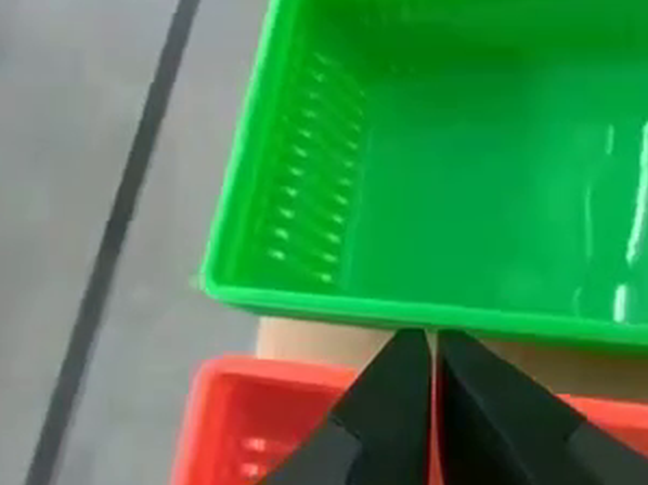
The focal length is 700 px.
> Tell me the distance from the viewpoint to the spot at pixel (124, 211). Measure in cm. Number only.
153.2
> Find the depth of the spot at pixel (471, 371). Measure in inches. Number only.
3.4
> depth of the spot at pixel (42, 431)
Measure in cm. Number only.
141.4
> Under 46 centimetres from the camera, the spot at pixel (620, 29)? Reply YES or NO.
YES
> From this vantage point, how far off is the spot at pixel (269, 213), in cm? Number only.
24.0
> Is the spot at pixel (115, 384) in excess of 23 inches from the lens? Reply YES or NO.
YES
